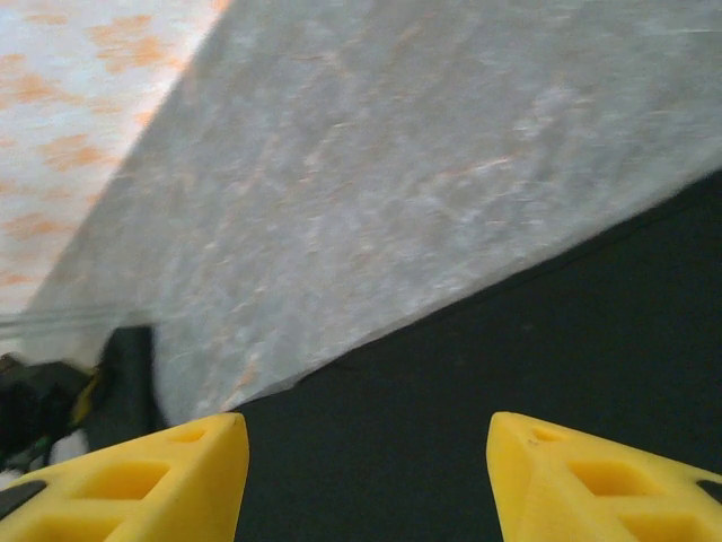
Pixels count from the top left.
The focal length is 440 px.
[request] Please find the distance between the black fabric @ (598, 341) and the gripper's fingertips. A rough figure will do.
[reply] 12 centimeters.
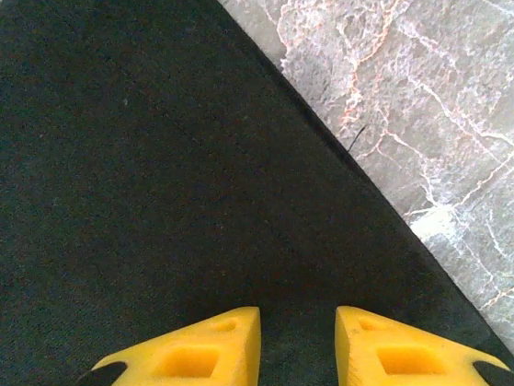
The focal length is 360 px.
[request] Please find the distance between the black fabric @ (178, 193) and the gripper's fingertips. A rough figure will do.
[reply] 5 centimeters.
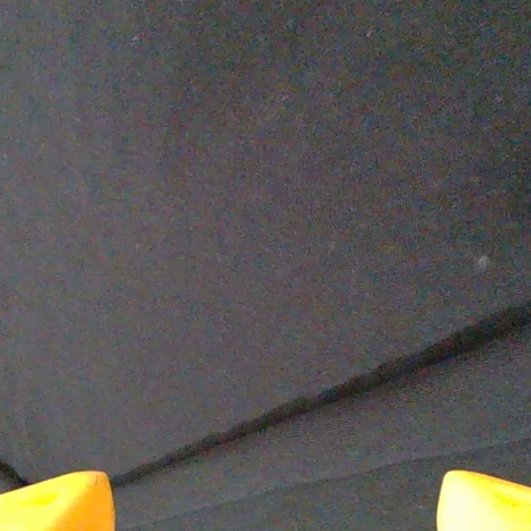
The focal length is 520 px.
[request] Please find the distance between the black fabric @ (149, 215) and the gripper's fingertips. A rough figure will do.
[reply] 14 centimeters.
